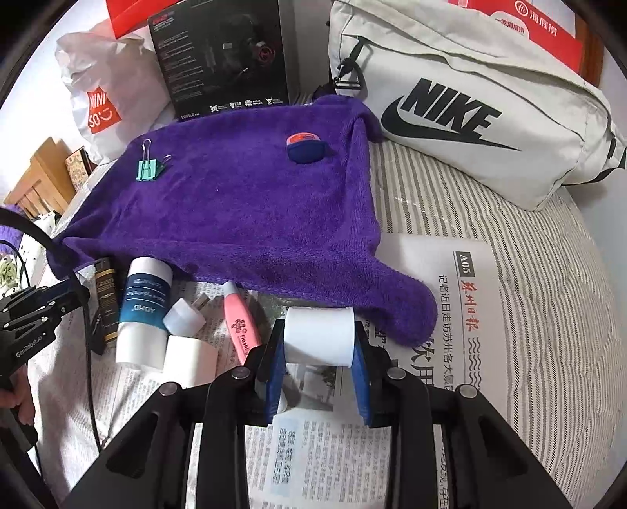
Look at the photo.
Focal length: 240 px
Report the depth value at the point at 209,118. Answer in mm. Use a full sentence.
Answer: The distance from the camera to the point at 209,118 is 240 mm.
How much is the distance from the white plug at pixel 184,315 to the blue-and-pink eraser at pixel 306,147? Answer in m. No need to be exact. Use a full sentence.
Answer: The distance separating the white plug at pixel 184,315 and the blue-and-pink eraser at pixel 306,147 is roughly 0.17 m.
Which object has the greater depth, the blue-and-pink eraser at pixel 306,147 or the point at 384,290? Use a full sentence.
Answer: Given the blue-and-pink eraser at pixel 306,147 and the point at 384,290, the farther one from the lens is the blue-and-pink eraser at pixel 306,147.
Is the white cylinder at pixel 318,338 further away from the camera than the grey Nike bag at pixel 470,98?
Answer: No
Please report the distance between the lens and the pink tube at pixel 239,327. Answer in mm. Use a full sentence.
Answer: Along the camera's viewing axis, the pink tube at pixel 239,327 is 131 mm out.
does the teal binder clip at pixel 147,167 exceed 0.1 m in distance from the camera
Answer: Yes
